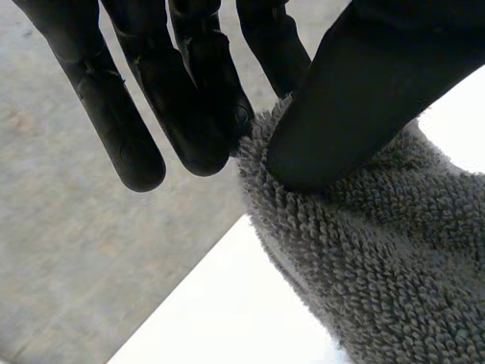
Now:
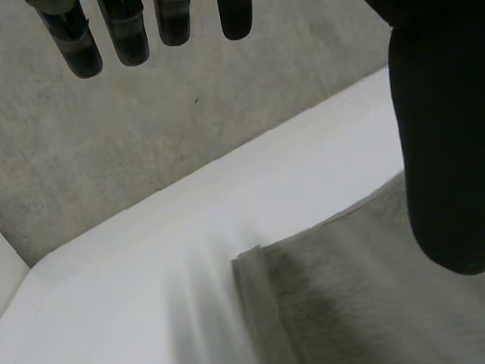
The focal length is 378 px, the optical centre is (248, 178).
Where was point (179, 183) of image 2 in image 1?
[175, 295]
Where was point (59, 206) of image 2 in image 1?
[84, 346]
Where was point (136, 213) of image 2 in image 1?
[149, 333]
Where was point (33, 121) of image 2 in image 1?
[44, 289]
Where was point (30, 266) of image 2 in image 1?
out of view
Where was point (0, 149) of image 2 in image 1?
[25, 319]
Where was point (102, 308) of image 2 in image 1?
out of view
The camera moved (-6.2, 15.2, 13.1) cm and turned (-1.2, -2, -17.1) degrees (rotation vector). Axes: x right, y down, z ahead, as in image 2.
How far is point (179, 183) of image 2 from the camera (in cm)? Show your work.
Match in image 1: (175, 295)
Lens distortion: small
Without the rotation = (175, 295) rotated by (1.2, 2, 17.1) degrees = (159, 261)
Shift in y = 261 - 183 = 78 px
Pixels from centre = 261 - 178 = 83 px
Depth = (focal length · move down - pixels from centre · move ahead) / shift = (378 · 15.2 - 83 · 13.1) / 78 = (5745.6 - 1087.3) / 78 = 4658.3 / 78 = 59.7 cm
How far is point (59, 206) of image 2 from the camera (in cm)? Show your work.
Match in image 1: (84, 346)
Lens distortion: small
Without the rotation = (84, 346) rotated by (1.2, 2, 17.1) degrees = (61, 282)
Shift in y = 282 - 206 = 76 px
Pixels from centre = 282 - 178 = 104 px
Depth = (focal length · move down - pixels from centre · move ahead) / shift = (378 · 15.2 - 104 · 13.1) / 76 = (5745.6 - 1362.4) / 76 = 4383.2 / 76 = 57.7 cm
